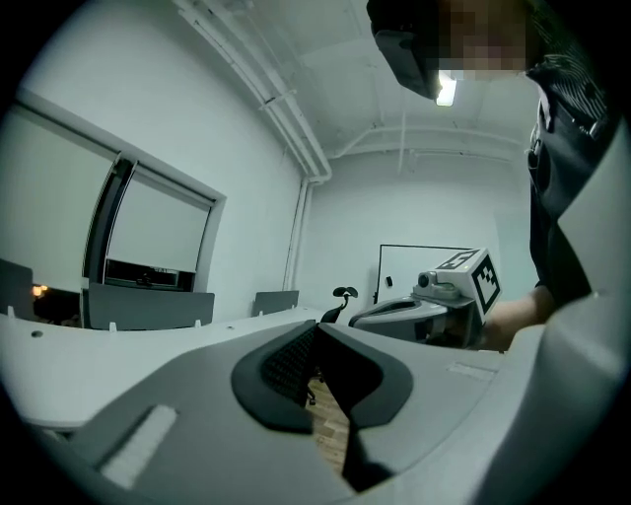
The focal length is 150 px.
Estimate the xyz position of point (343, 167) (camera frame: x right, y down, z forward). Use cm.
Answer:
(52.2, -152.6, 250.7)

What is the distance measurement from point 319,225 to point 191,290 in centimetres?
191.5

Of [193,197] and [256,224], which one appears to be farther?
[256,224]

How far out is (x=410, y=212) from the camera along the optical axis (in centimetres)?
195.2

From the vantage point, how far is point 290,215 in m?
2.083

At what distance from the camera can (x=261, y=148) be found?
1449 millimetres

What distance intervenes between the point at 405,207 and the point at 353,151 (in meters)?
1.338

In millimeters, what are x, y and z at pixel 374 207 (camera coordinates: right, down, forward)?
(908, -653, 2157)

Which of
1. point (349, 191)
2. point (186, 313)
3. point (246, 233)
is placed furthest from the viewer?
point (349, 191)

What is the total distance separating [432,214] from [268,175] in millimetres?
2318

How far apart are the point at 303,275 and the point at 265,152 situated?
1773 mm

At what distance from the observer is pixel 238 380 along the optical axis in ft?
0.165

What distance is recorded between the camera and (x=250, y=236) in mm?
1435

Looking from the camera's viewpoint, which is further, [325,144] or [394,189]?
[325,144]

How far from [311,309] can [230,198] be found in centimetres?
174.3

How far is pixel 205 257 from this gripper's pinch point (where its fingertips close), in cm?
131.5

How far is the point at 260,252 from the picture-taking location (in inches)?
61.94

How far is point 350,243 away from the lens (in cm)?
216.2

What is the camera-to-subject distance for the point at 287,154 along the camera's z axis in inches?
74.81

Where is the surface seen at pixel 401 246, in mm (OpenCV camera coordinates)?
(1074, -47, 1693)

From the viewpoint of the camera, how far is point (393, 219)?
2020 mm

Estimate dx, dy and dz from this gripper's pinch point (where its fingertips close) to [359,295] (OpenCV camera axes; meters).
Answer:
(0.604, 0.579, 1.855)

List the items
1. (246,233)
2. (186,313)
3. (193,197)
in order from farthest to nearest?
(246,233) → (193,197) → (186,313)

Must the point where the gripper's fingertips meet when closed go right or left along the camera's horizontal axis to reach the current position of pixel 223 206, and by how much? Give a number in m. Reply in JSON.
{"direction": "left", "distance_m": 0.785}

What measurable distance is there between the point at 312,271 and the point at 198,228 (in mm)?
1602

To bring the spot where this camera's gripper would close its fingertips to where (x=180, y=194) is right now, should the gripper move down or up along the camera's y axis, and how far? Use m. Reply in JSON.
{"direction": "up", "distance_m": 0.487}

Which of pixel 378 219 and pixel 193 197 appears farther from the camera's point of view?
pixel 378 219
